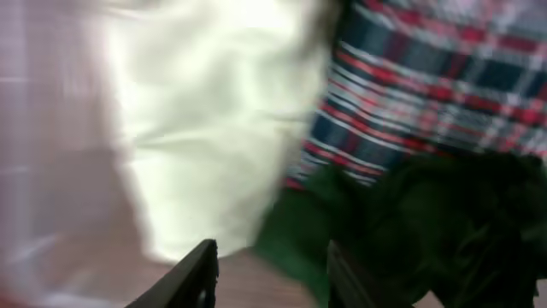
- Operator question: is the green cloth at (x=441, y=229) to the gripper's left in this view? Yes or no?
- No.
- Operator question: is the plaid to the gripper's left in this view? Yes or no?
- No.
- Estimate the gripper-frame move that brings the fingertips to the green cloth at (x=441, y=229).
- You'd move 10.6 centimetres right, 4.7 centimetres down and 6.6 centimetres forward.
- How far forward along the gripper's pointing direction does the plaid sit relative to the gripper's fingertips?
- 10.5 centimetres from the fingertips.
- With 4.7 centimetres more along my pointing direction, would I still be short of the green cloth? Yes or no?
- Yes.
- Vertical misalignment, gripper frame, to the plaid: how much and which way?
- A correction of 3.2 centimetres up.
